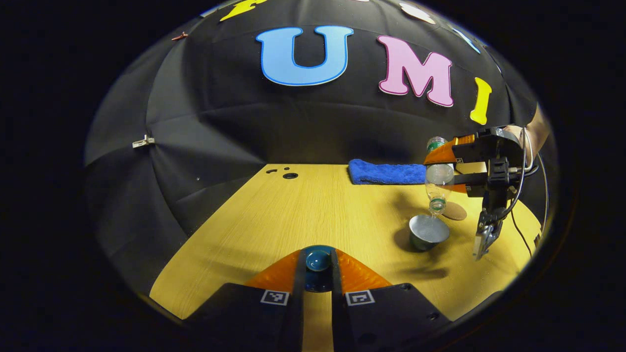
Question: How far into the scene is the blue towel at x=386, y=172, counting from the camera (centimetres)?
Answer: 52.9 centimetres

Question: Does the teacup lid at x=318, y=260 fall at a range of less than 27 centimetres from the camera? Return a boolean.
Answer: true

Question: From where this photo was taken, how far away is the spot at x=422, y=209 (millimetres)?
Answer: 322 millimetres

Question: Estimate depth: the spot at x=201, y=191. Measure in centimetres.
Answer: 56.8 centimetres

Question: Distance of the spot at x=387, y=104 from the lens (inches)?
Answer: 18.3 inches

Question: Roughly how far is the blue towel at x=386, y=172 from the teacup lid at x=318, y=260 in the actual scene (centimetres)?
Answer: 49.4 centimetres

